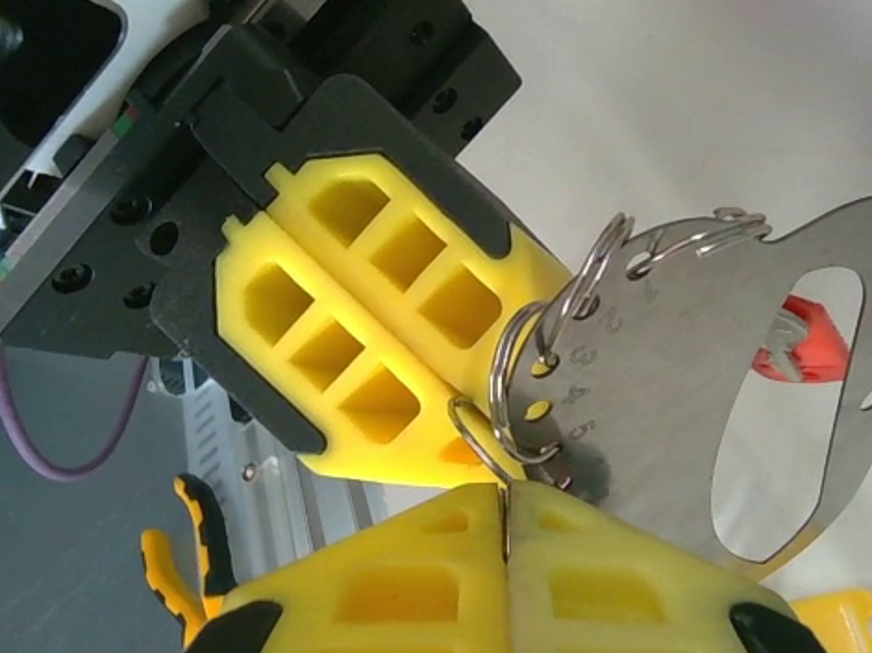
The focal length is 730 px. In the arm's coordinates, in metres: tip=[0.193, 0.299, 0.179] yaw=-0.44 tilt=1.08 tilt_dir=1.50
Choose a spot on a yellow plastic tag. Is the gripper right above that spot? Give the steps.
Yellow plastic tag: at (856, 624)
Where the gripper would land: (818, 601)
Gap right in the image ≈ 0.010 m
Gap up in the image ≈ -0.006 m
Image right, in the arm's axes = (cos(yaw), sin(yaw)) = (cos(-0.44), sin(-0.44)) = (0.905, -0.426)
Image up, in the arm's axes = (-sin(yaw), cos(yaw)) = (0.426, 0.905)
Move = gap right · image right + gap up · image up = 0.010 · (0.905, -0.426) + (-0.006) · (0.426, 0.905) = (0.006, -0.010) m
New position = tip + move = (0.193, 0.299) + (0.006, -0.010) = (0.199, 0.289) m
Length of the move = √(0.006² + (-0.010)²) = 0.012 m
Lined up (within 0.02 m)? 0.012 < 0.02, so yes
